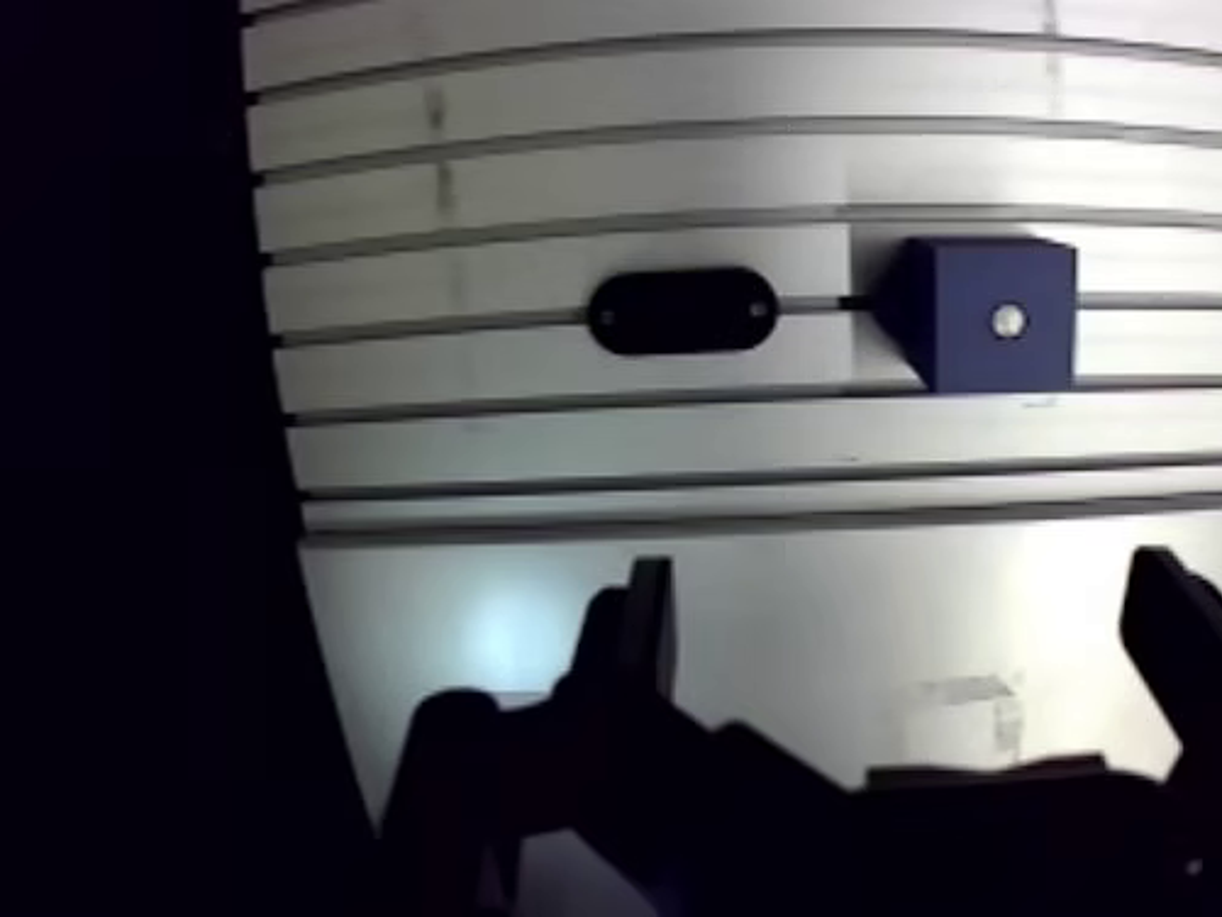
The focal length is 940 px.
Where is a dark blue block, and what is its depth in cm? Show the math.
Pixel: (957, 291)
Edges: (975, 237), (975, 391)
Apparent size = 391 - 237 = 154 px
Actual size ~ 7.6 cm
Depth = focal length * actual size / apparent size = 940 * 7.6 / 154 = 46.4 cm
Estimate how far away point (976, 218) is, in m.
0.503
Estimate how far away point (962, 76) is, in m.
0.474
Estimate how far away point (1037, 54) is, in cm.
46.9
